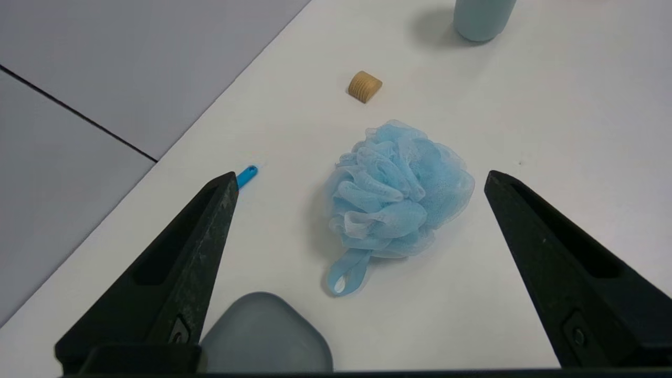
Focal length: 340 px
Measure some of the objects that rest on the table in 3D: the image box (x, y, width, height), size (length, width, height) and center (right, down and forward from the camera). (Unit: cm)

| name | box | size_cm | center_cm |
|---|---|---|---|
| light blue bath pouf | [326, 120, 149, 176] | [16.4, 10.9, 11.3] | [3.9, 2.5, 33.2] |
| small wooden cylinder | [348, 71, 34, 32] | [3.4, 3.3, 1.6] | [3.7, -13.2, 44.2] |

